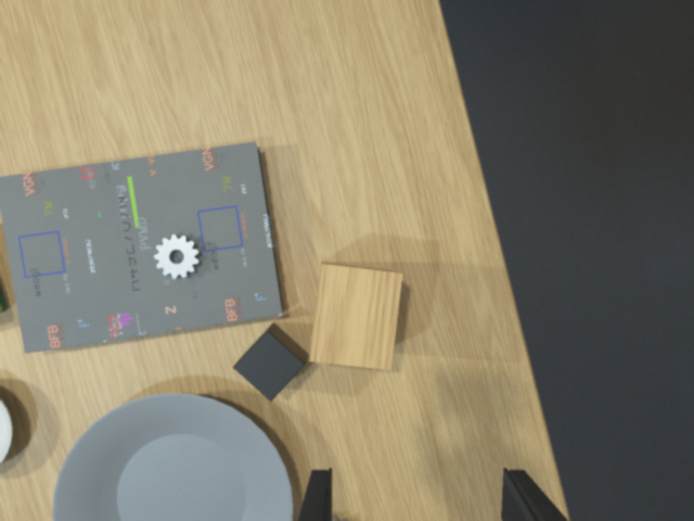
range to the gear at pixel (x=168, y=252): 36.5 centimetres
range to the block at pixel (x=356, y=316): 33.9 centimetres
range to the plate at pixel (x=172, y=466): 39.2 centimetres
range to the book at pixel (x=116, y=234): 37.0 centimetres
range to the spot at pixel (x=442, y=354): 40.3 centimetres
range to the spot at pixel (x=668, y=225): 111.3 centimetres
